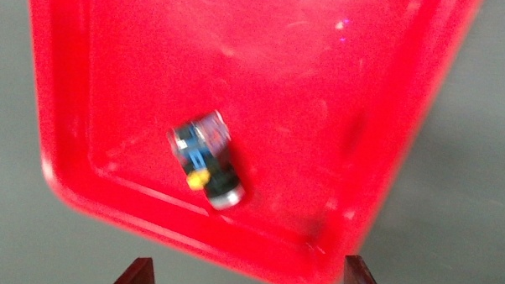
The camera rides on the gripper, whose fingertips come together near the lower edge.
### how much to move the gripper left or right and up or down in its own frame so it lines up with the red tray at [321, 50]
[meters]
To center the red tray at [321, 50] on the tool axis, the gripper moves 0.044 m right and 0.126 m up.

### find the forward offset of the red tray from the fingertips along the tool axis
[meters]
For the fingertips to be even with the red tray, the arm must advance 0.061 m.

